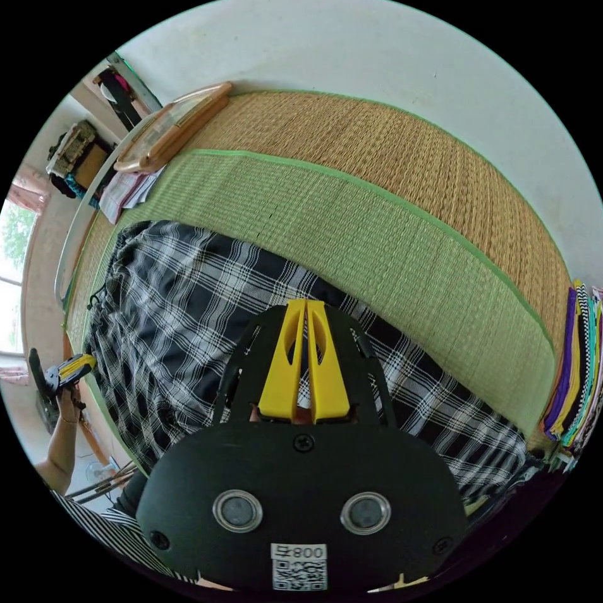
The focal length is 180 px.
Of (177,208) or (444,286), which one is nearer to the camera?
(444,286)

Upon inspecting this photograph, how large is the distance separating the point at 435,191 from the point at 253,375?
0.309m

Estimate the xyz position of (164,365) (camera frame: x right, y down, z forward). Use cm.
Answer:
(-20.5, 9.2, 20.8)

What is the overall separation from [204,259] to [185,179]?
21.6 cm

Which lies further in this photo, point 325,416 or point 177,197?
point 177,197

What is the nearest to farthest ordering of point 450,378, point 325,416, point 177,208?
point 325,416
point 450,378
point 177,208

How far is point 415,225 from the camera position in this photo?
187 millimetres

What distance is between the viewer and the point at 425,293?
178 millimetres

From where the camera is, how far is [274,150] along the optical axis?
0.771 feet

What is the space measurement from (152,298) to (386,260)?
341mm

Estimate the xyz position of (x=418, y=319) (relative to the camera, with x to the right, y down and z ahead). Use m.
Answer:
(0.133, 0.020, 0.176)

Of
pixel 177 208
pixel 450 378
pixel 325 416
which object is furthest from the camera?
pixel 177 208

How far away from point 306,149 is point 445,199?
8.87 inches

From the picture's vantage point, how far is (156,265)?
0.230m

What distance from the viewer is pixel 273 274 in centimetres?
19.8

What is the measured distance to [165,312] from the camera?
21.7 cm

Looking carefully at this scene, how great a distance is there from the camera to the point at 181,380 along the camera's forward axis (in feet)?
0.655

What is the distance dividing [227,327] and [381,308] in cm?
17.8

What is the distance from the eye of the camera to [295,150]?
0.228 m

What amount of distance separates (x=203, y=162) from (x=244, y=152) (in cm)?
9.5

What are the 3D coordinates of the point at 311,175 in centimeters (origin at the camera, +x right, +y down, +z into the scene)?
(1.4, -17.8, 21.6)

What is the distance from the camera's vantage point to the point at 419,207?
7.39 inches

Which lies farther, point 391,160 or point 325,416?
point 391,160
